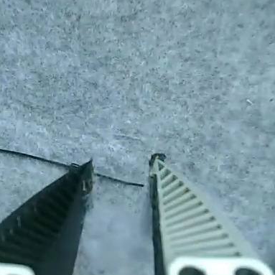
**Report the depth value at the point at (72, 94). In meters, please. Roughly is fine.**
Approximately 0.15 m.

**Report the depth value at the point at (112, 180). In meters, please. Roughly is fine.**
Approximately 0.16 m.

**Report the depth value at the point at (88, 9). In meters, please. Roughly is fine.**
Approximately 0.15 m.

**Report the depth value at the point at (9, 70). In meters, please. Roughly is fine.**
Approximately 0.15 m.

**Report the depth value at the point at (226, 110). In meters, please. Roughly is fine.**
Approximately 0.16 m.

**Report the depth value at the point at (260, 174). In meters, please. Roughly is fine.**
Approximately 0.16 m.

